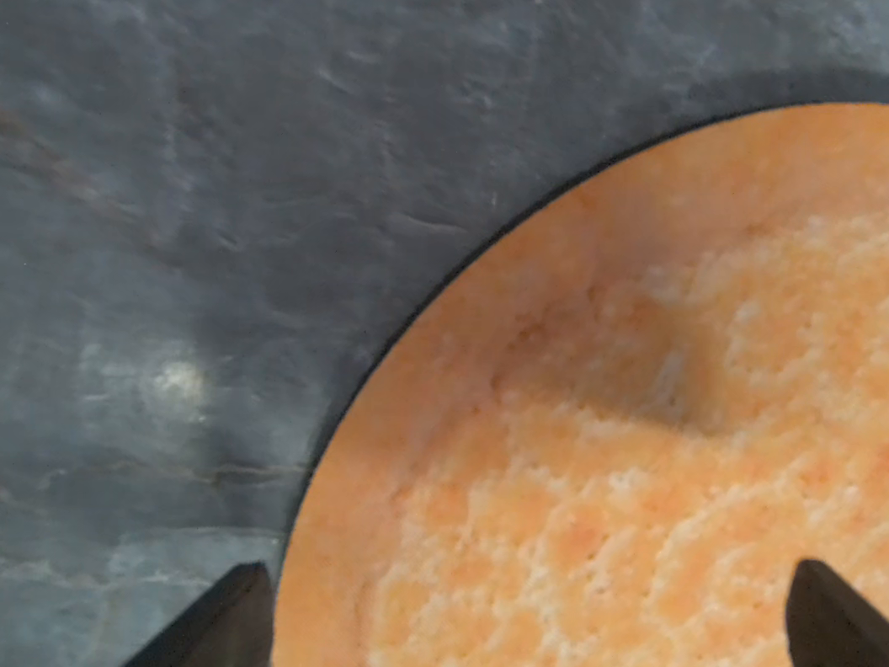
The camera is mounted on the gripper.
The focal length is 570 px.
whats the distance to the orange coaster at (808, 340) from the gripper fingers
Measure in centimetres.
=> 7.1 cm
